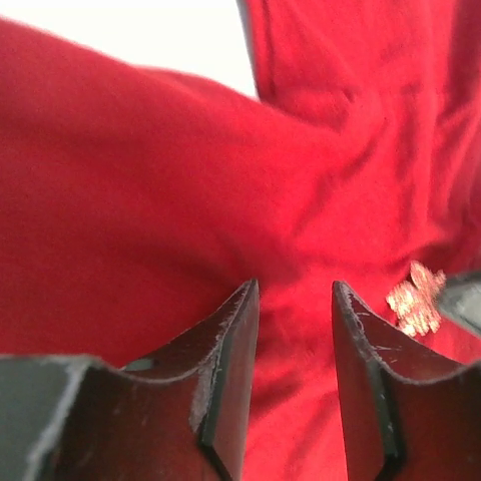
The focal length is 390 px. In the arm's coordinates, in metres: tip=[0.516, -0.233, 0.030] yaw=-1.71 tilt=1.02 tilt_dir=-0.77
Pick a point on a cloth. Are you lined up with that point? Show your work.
Cloth: pixel (137, 190)
Going straight down, the gripper lands at: (272, 284)
Gap right in the image ≈ -0.054 m
Gap up in the image ≈ 0.038 m
Image right, in the arm's axes = (cos(yaw), sin(yaw)) = (cos(-1.71), sin(-1.71)) = (-0.139, -0.990)
Image up, in the arm's axes = (-sin(yaw), cos(yaw)) = (0.990, -0.139)
Move = gap right · image right + gap up · image up = -0.054 · (-0.139, -0.990) + 0.038 · (0.990, -0.139) = (0.045, 0.048) m
Target = tip + move = (0.516, -0.233) + (0.045, 0.048) = (0.561, -0.185) m
Distance to move = √(0.045² + 0.048²) = 0.066 m
Lined up (within 0.02 m)? 0.066 ≥ 0.02, so no
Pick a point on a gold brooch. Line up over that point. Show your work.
Gold brooch: pixel (411, 301)
Going straight down, the gripper lands at: (272, 284)
Gap right in the image ≈ 0.101 m
Gap up in the image ≈ -0.025 m
Image right, in the arm's axes = (cos(yaw), sin(yaw)) = (cos(-1.71), sin(-1.71)) = (-0.139, -0.990)
Image up, in the arm's axes = (-sin(yaw), cos(yaw)) = (0.990, -0.139)
Move = gap right · image right + gap up · image up = 0.101 · (-0.139, -0.990) + (-0.025) · (0.990, -0.139) = (-0.039, -0.097) m
Target = tip + move = (0.516, -0.233) + (-0.039, -0.097) = (0.477, -0.330) m
Distance to move = √((-0.039)² + (-0.097)²) = 0.105 m
Lined up already (within 0.02 m)? 0.105 ≥ 0.02, so no
